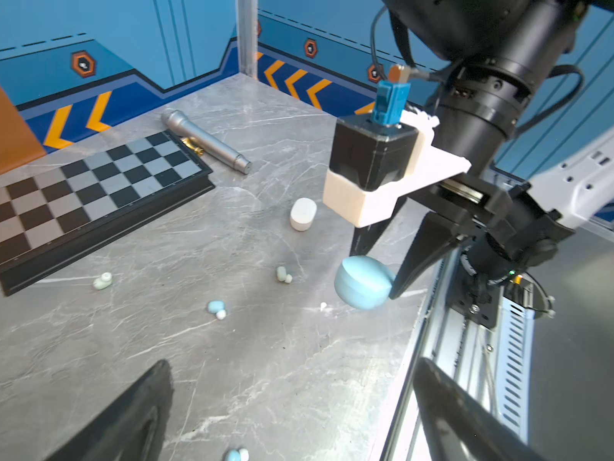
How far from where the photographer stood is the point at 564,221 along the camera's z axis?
32.4 centimetres

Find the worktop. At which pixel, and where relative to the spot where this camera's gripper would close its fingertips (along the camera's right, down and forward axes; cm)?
(53, 359), offset (-28.8, 9.1, 19.1)

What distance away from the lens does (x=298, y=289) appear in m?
0.388

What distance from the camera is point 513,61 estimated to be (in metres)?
0.158

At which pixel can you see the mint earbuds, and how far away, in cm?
(283,274), 38.5 cm

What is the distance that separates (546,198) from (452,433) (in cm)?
37.2

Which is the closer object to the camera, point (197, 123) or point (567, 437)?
point (567, 437)

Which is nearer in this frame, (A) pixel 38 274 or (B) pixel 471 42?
(B) pixel 471 42

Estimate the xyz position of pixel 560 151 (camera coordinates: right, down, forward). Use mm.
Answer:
(526, -155, 566)

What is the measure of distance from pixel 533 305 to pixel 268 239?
43.7cm

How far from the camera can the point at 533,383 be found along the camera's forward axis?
363 mm

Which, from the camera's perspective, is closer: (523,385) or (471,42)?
(471,42)

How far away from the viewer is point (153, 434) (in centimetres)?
7.9

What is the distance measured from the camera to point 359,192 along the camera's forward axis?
0.126 metres

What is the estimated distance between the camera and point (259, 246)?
422 mm

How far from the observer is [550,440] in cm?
32.7

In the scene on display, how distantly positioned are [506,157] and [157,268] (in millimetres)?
758

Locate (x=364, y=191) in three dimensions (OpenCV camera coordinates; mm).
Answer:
(27, -17, 125)

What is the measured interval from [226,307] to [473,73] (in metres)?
0.346
